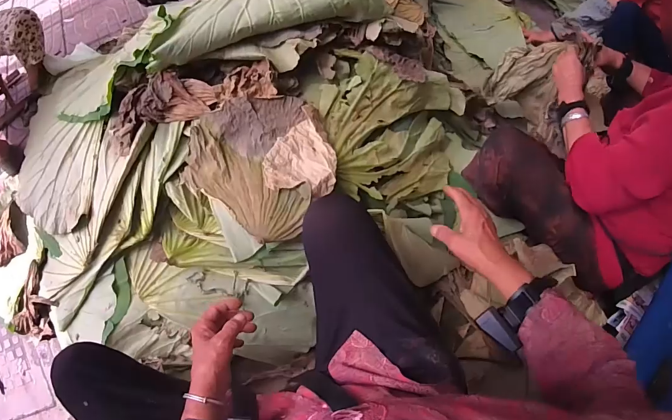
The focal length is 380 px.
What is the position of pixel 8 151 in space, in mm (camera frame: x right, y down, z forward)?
(-999, -152, 841)

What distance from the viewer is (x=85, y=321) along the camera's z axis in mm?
705

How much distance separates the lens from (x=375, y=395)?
38.7 cm

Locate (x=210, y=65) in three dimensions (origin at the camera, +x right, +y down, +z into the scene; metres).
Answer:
(-0.262, -0.304, 0.732)

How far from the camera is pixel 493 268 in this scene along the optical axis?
448mm

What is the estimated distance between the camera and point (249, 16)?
25.46 inches

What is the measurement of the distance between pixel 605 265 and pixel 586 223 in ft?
0.347

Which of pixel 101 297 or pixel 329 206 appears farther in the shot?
pixel 101 297

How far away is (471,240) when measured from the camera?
1.560 feet

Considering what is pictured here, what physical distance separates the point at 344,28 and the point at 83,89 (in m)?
0.717

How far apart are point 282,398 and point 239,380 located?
0.382m

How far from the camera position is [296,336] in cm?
76.3

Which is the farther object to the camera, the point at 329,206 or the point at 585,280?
the point at 585,280

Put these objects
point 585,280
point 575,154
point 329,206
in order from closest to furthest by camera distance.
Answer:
point 329,206
point 575,154
point 585,280

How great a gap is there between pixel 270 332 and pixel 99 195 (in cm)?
46.5

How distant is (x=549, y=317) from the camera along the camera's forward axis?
1.269 ft

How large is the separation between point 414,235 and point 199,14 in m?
0.605

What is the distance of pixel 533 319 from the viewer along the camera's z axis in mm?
397

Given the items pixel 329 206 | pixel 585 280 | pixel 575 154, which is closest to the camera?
pixel 329 206

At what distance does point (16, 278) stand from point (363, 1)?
1.091 meters

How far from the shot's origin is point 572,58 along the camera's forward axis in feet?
2.112

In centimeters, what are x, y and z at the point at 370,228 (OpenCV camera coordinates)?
(4.5, 2.4, 48.8)

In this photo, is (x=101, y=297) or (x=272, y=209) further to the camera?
(x=101, y=297)
